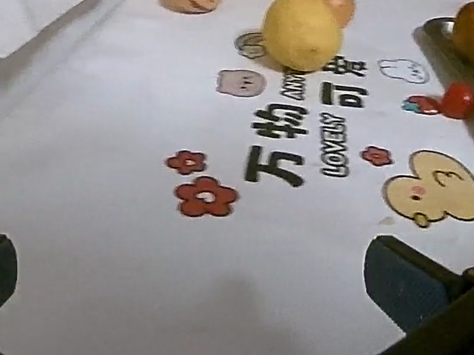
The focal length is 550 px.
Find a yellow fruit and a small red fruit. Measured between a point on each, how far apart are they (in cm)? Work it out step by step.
Yellow fruit: pixel (302, 34), depth ≈ 36.2 cm
Small red fruit: pixel (457, 104), depth ≈ 33.4 cm
Gap across the image ≈ 11.3 cm
Depth gap = 36.2 - 33.4 = 2.8 cm
Distance = sqrt(gap across the image^2 + depth gap^2) = sqrt(11.3^2 + 2.8^2) = 11.6 cm
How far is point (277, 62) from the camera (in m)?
0.383
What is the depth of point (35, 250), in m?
0.230
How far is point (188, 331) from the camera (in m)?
0.199
